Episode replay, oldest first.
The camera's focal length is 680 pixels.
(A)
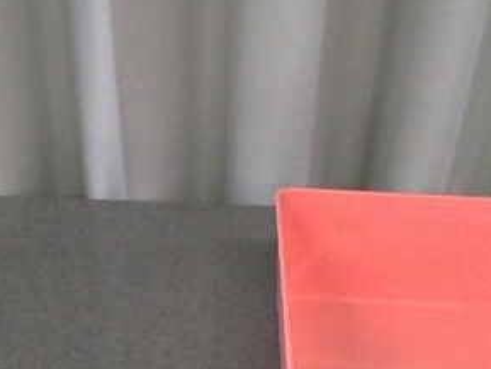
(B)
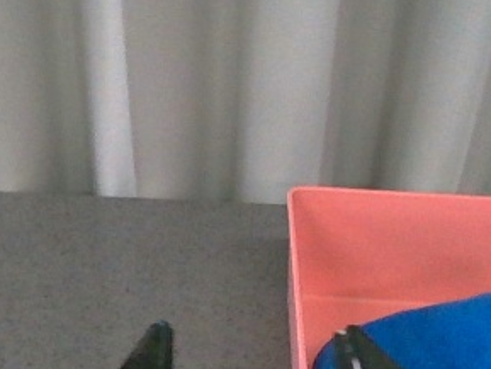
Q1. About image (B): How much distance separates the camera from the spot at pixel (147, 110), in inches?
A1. 26.2 inches

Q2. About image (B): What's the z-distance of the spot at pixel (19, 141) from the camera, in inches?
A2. 27.6 inches

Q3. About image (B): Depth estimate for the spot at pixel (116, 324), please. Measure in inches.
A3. 21.2 inches

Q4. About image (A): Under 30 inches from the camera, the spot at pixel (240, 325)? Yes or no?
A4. yes

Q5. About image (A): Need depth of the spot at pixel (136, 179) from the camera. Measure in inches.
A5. 27.9 inches

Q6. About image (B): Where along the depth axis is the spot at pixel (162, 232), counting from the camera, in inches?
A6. 26.3 inches

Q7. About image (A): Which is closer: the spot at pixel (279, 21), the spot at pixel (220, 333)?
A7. the spot at pixel (220, 333)

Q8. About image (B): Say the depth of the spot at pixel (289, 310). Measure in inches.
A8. 21.0 inches

